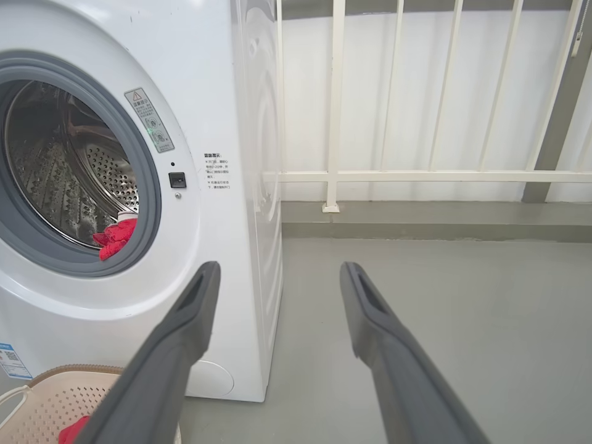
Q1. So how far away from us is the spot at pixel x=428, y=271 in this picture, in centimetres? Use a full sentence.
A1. In camera coordinates, the spot at pixel x=428, y=271 has a depth of 96.8 cm.

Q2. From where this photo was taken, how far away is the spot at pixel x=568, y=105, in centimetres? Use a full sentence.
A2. The spot at pixel x=568, y=105 lies at roughly 112.0 cm from the camera.

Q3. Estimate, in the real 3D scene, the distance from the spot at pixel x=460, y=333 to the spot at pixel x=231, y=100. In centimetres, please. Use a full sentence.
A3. Taking depth into account, the spot at pixel x=460, y=333 and the spot at pixel x=231, y=100 are 72.6 cm apart.

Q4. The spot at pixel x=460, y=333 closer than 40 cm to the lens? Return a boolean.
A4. false

